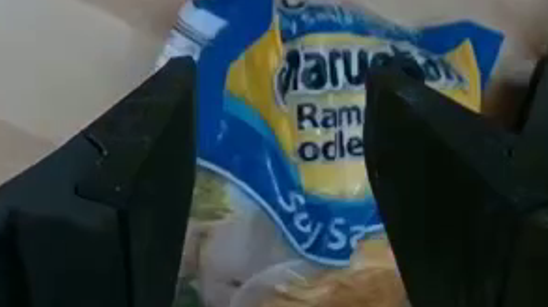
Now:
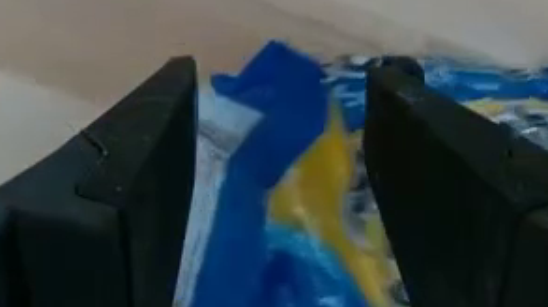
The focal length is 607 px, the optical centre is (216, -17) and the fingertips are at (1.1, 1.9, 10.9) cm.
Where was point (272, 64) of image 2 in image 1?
out of view
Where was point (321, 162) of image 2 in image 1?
[262, 54]
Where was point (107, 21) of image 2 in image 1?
out of view
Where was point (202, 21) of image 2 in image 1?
out of view
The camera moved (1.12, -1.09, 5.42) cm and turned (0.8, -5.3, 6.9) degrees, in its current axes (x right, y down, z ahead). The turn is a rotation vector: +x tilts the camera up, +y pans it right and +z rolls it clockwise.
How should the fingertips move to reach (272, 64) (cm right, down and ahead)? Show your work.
Same point in image 1: out of view, so can't triangulate
Depth by eye ~ 13.5 cm
Right of the camera = (x - centre x) * depth / focal length = (272 - 216) * 13.5 / 607 = 1.2 cm
Down from the camera = (y - centre y) * depth / focal length = (64 - (-17)) * 13.5 / 607 = 1.8 cm
From the fingertips = (right, down, depth) - fingertips = (1.2, 1.8, 13.5) - (1.1, 1.9, 10.9) = (0.1, -0.1, 2.6) cm
If I closed now, would that point be between the fingertips? no
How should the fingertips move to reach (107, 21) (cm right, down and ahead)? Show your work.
Same point in image 1: out of view, so can't triangulate
Depth by eye ~ 12.9 cm
Right of the camera = (x - centre x) * depth / focal length = (107 - 216) * 12.9 / 607 = -2.3 cm
Down from the camera = (y - centre y) * depth / focal length = (21 - (-17)) * 12.9 / 607 = 0.8 cm
From the fingertips = (right, down, depth) - fingertips = (-2.3, 0.8, 12.9) - (1.1, 1.9, 10.9) = (-3.4, -1.1, 2.0) cm
If I closed now, would that point be between the fingertips? no
